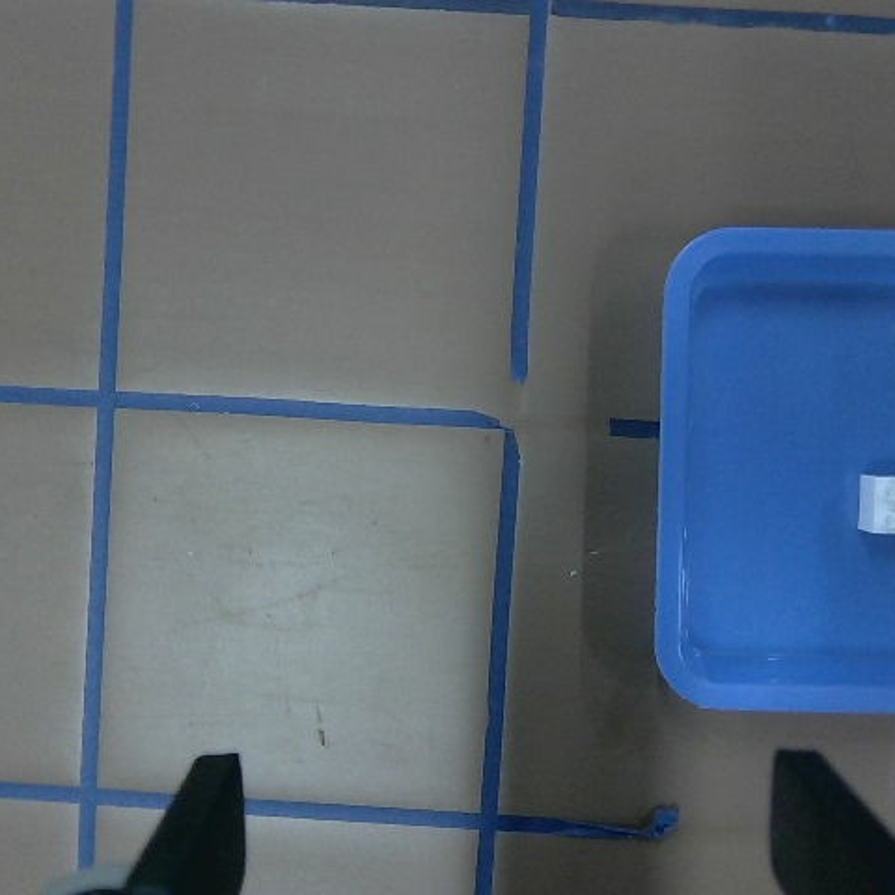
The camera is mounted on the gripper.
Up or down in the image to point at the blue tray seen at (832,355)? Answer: up
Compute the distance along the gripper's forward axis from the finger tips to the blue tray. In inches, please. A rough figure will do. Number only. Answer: 14
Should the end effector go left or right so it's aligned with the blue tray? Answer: right
